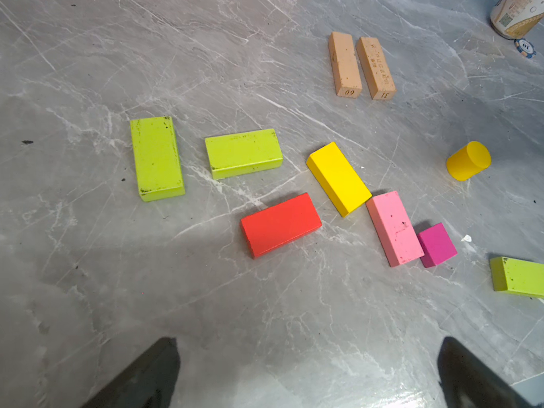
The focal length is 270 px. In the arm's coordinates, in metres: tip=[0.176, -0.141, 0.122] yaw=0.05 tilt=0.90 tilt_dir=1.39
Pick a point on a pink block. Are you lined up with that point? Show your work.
Pink block: pixel (397, 236)
Where the gripper would land if lowered straight down: (262, 338)
Error right in the picture ≈ 0.112 m
Error up in the picture ≈ 0.074 m
Picture right, in the arm's axes = (cos(yaw), sin(yaw)) = (cos(0.05), sin(0.05)) = (0.999, 0.050)
Picture up, in the arm's axes = (-sin(yaw), cos(yaw)) = (-0.050, 0.999)
Move = error right × picture right + error up × picture up = 0.112 × (0.999, 0.050) + 0.074 × (-0.050, 0.999) = (0.108, 0.080) m
New position = tip + move = (0.176, -0.141) + (0.108, 0.080) = (0.284, -0.061) m
Distance to move = √(0.108² + 0.080²) = 0.134 m
Lined up (within 0.02 m)? 0.134 ≥ 0.02, so no
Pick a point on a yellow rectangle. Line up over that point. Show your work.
Yellow rectangle: pixel (340, 182)
Where the gripper would land if lowered straight down: (262, 338)
Error right in the picture ≈ 0.061 m
Error up in the picture ≈ 0.118 m
Picture right, in the arm's axes = (cos(yaw), sin(yaw)) = (cos(0.05), sin(0.05)) = (0.999, 0.050)
Picture up, in the arm's axes = (-sin(yaw), cos(yaw)) = (-0.050, 0.999)
Move = error right × picture right + error up × picture up = 0.061 × (0.999, 0.050) + 0.118 × (-0.050, 0.999) = (0.055, 0.121) m
New position = tip + move = (0.176, -0.141) + (0.055, 0.121) = (0.231, -0.020) m
Distance to move = √(0.055² + 0.121²) = 0.133 m
Lined up before the move (within 0.02 m)? 0.133 ≥ 0.02, so no
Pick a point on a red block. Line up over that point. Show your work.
Red block: pixel (284, 222)
Where the gripper would land if lowered straight down: (262, 338)
Error right in the picture ≈ 0.011 m
Error up in the picture ≈ 0.079 m
Picture right, in the arm's axes = (cos(yaw), sin(yaw)) = (cos(0.05), sin(0.05)) = (0.999, 0.050)
Picture up, in the arm's axes = (-sin(yaw), cos(yaw)) = (-0.050, 0.999)
Move = error right × picture right + error up × picture up = 0.011 × (0.999, 0.050) + 0.079 × (-0.050, 0.999) = (0.007, 0.079) m
New position = tip + move = (0.176, -0.141) + (0.007, 0.079) = (0.183, -0.062) m
Distance to move = √(0.007² + 0.079²) = 0.079 m
Lined up before the move (within 0.02 m)? 0.079 ≥ 0.02, so no
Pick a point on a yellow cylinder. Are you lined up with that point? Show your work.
Yellow cylinder: pixel (472, 158)
Where the gripper would land if lowered straight down: (262, 338)
Error right in the picture ≈ 0.201 m
Error up in the picture ≈ 0.151 m
Picture right, in the arm's axes = (cos(yaw), sin(yaw)) = (cos(0.05), sin(0.05)) = (0.999, 0.050)
Picture up, in the arm's axes = (-sin(yaw), cos(yaw)) = (-0.050, 0.999)
Move = error right × picture right + error up × picture up = 0.201 × (0.999, 0.050) + 0.151 × (-0.050, 0.999) = (0.193, 0.161) m
New position = tip + move = (0.176, -0.141) + (0.193, 0.161) = (0.369, 0.020) m
Distance to move = √(0.193² + 0.161²) = 0.251 m
Lined up (within 0.02 m)? 0.251 ≥ 0.02, so no
